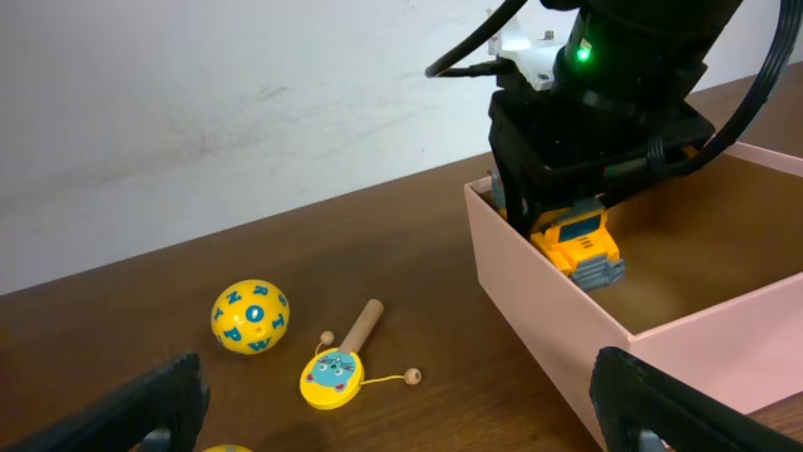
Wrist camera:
**If a crop mistakenly cut the one-eyed yellow ball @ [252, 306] out of the photo, which half was kept, right or left?**
right

**Seen through the front of a slide of this image, which side holds the one-eyed yellow ball, left or right?**
left

